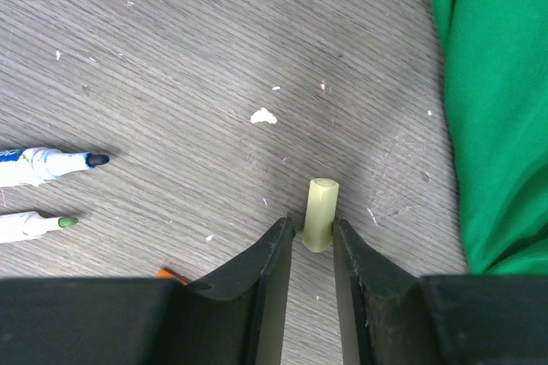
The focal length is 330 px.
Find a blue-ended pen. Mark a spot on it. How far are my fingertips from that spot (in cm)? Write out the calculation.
Where the fingertips would meet: pixel (310, 226), depth ≈ 14.9 cm
Blue-ended pen: pixel (33, 166), depth ≈ 12.9 cm
Ahead = object depth - fingertip depth = 12.9 - 14.9 = -2.0 cm
Right of the fingertips ≈ -11.0 cm
Down from the fingertips ≈ -2.6 cm
Total distance = √(ahead² + right² + down²) = √((-2.0)² + (-11.0)² + (-2.6)²) = 11.5 cm
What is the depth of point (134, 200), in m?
0.148
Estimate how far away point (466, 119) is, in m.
0.121
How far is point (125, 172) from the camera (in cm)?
14.3
